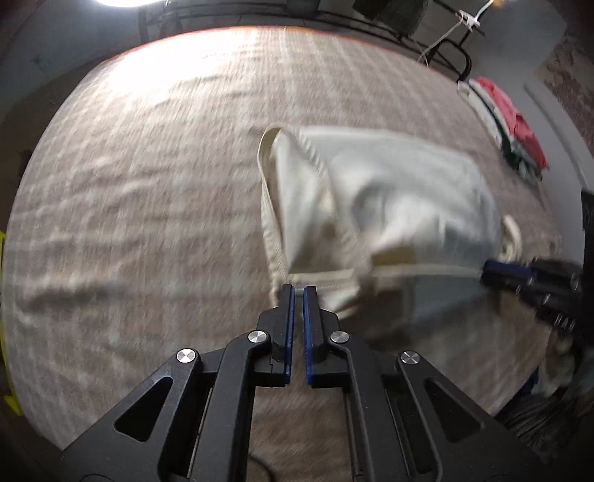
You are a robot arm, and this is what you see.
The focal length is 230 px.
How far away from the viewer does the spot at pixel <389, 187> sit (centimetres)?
About 16.1 centimetres.
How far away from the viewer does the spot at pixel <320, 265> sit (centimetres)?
About 14.0 centimetres.
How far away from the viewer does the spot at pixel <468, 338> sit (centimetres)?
About 14.0 centimetres.
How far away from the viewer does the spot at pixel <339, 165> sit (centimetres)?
About 16.9 centimetres.
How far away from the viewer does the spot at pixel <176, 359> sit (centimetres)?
About 6.2 centimetres.
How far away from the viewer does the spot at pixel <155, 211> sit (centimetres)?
About 13.7 centimetres.
